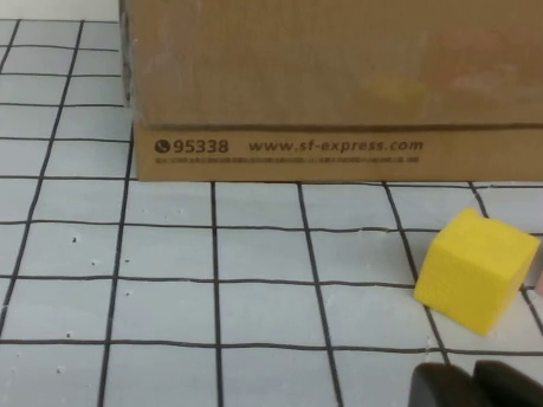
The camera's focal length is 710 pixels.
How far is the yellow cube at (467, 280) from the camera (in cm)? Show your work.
Actual size: about 4.9 cm
Opposite edges: (450, 316), (497, 221)
Apparent size = sqrt((497 - 450)^2 + (316 - 221)^2) = 106 px
Distance from the camera = focal length * actual size / apparent size = 710 * 4.9 / 106 = 32.8 cm
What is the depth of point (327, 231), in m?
0.383
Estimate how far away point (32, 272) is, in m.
0.355
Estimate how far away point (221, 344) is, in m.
0.321
